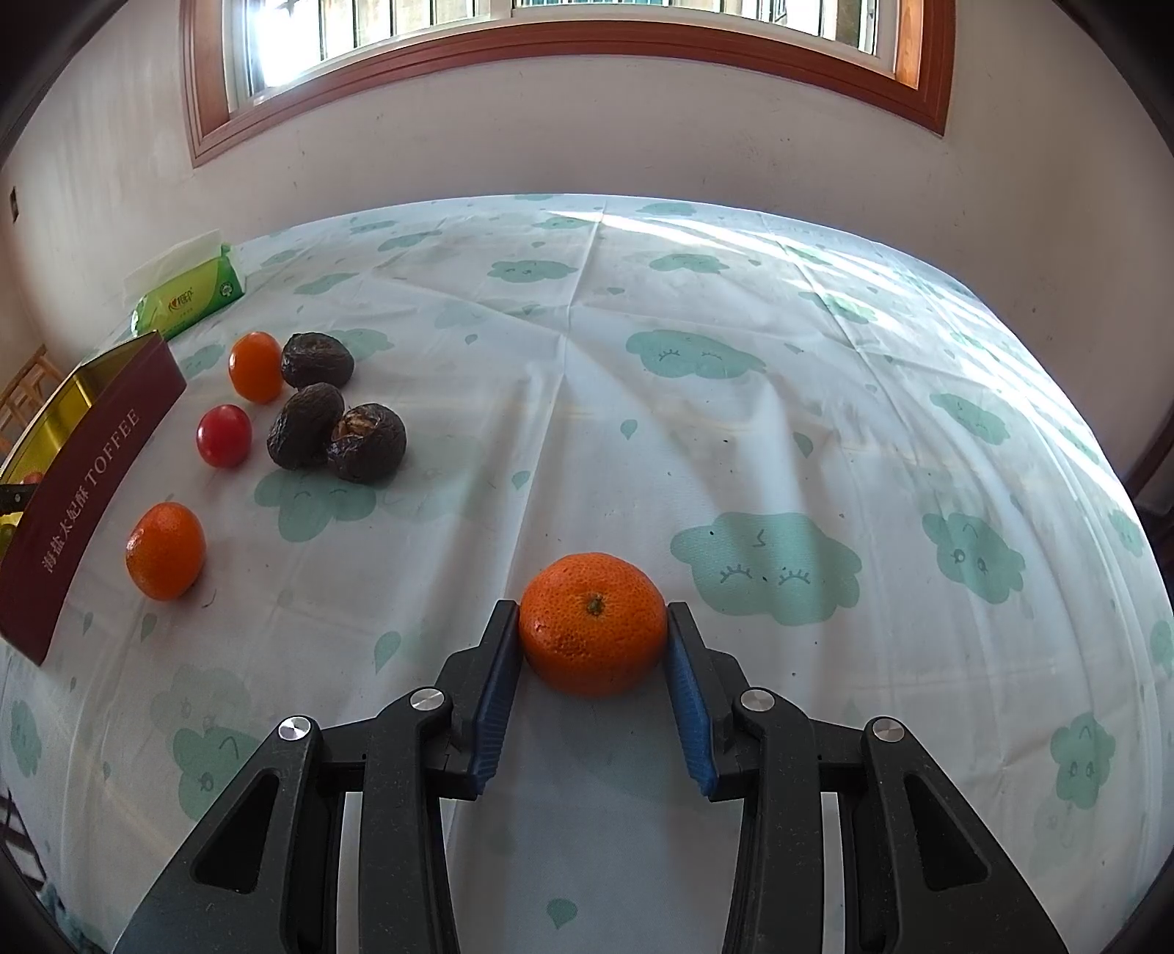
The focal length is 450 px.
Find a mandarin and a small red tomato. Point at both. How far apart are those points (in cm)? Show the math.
Mandarin: pixel (593, 624), depth ≈ 10.1 cm
Small red tomato: pixel (224, 435), depth ≈ 15.6 cm
Gap in the image plane ≈ 17.7 cm
Depth gap = 15.6 − 10.1 = 5.5 cm
Distance = √(gap in the image plane² + depth gap²) = √(17.7² + 5.5²) = 18.5 cm
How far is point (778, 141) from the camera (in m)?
0.504
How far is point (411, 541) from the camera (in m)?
0.146
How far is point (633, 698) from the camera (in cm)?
11.4
